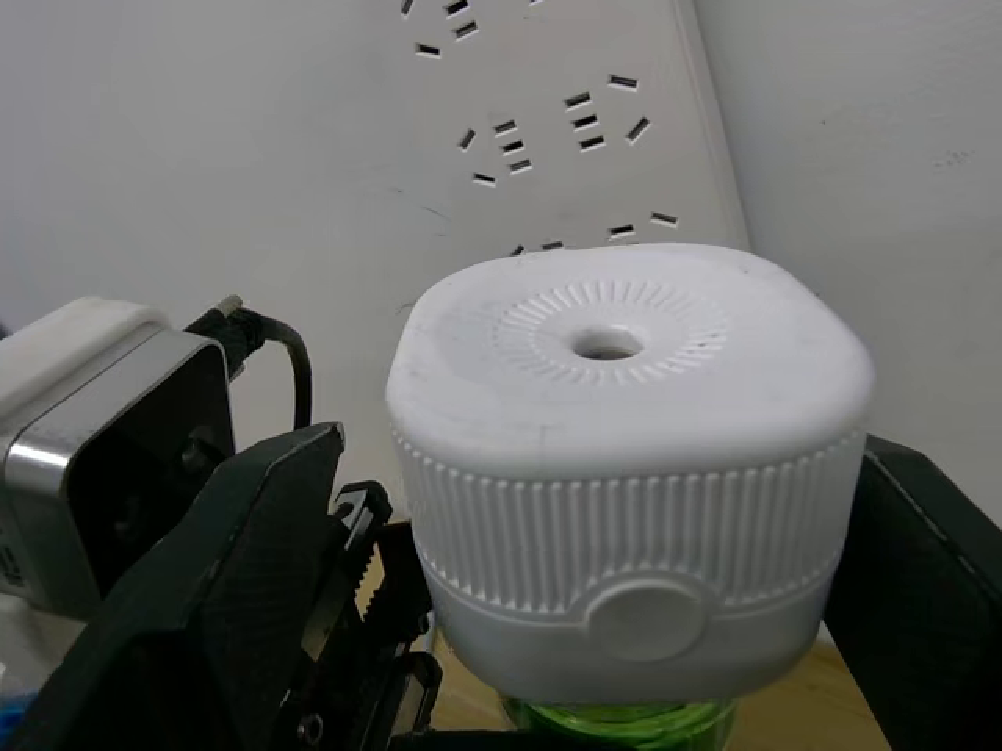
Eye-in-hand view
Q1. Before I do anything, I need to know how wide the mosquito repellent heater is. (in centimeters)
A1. about 5.0 centimeters

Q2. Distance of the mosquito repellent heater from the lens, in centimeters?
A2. about 5.9 centimeters

